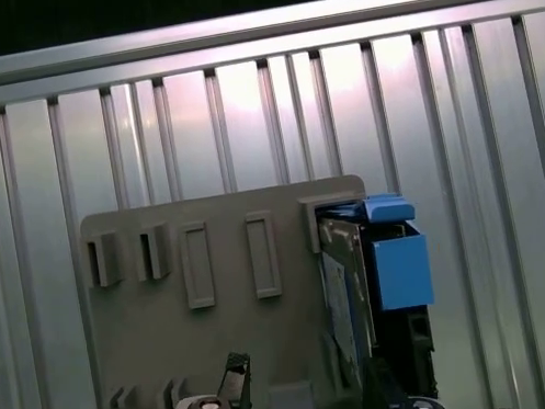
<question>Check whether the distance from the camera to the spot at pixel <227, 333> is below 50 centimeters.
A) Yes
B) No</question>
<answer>A</answer>
